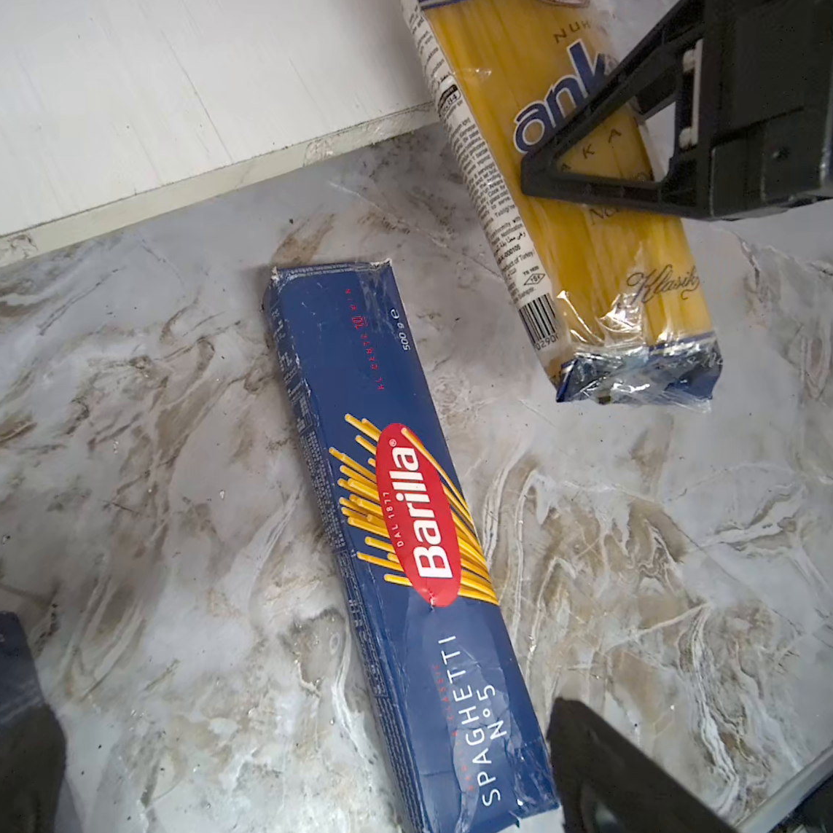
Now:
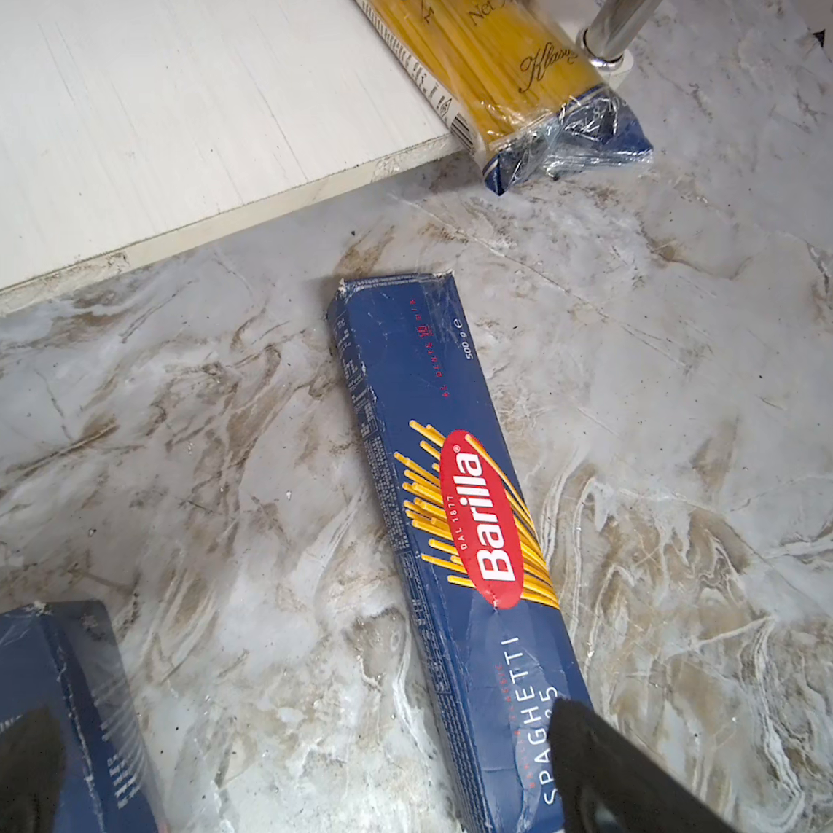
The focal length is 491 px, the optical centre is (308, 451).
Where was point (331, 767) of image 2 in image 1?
[267, 778]
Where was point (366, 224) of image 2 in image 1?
[304, 212]
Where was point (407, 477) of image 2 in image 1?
[343, 473]
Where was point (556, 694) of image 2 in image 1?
[494, 692]
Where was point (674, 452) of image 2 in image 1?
[614, 443]
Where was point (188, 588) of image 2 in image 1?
[112, 596]
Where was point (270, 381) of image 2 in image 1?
[203, 375]
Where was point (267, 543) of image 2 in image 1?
[198, 545]
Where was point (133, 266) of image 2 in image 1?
[41, 249]
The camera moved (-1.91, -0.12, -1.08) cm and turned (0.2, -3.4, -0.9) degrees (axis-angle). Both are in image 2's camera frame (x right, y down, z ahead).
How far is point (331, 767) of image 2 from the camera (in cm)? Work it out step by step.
Match in image 1: (267, 778)
Lens distortion: small, but non-square pixels can throw off triangulation
Estimated depth ~ 23.9 cm
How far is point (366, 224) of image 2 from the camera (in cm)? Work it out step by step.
Match in image 1: (304, 212)
Lens distortion: small, but non-square pixels can throw off triangulation
Estimated depth ~ 32.0 cm
